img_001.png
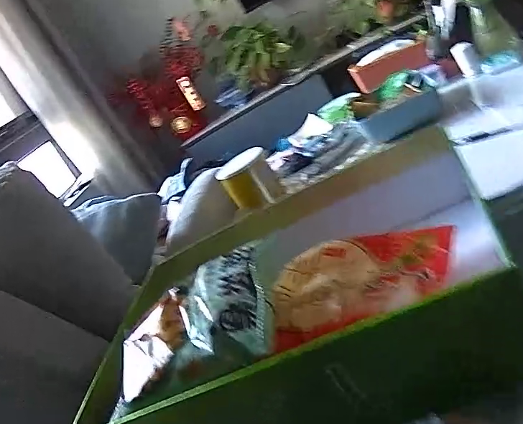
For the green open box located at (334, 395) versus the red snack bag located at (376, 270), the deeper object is the red snack bag.
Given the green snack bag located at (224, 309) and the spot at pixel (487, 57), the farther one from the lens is the spot at pixel (487, 57).
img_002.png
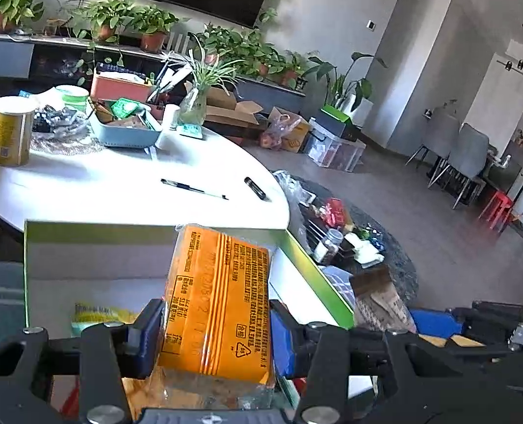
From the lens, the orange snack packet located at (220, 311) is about 13 cm away.
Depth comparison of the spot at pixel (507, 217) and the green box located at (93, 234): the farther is the spot at pixel (507, 217).
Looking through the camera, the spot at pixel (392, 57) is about 367 cm away.
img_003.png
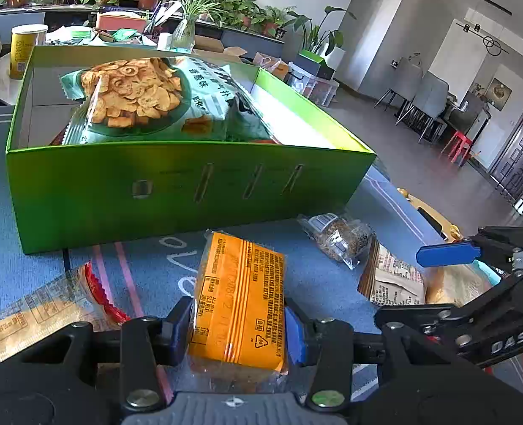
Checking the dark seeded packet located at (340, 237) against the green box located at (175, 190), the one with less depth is the green box.
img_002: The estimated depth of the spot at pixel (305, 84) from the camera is 284 cm.
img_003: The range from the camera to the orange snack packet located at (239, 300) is 13 cm.
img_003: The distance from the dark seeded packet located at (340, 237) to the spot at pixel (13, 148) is 22 cm.
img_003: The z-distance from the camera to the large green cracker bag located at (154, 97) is 16 cm.
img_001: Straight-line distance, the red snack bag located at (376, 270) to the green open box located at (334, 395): 10 cm.
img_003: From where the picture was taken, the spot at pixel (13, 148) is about 11 cm away.
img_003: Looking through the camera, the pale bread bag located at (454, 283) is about 23 cm away.
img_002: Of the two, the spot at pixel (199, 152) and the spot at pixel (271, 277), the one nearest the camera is the spot at pixel (271, 277).
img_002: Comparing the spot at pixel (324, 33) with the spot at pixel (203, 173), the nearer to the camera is the spot at pixel (203, 173).
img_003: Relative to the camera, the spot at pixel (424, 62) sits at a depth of 431 cm.
